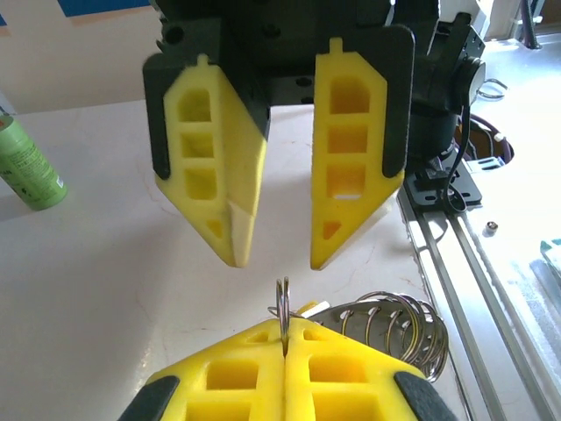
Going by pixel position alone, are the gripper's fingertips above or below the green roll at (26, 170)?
Below.
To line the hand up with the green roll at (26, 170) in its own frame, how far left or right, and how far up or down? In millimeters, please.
299 millimeters left and 58 millimeters down.
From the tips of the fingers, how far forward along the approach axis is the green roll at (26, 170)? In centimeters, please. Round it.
30 centimeters.
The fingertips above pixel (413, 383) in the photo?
Yes.
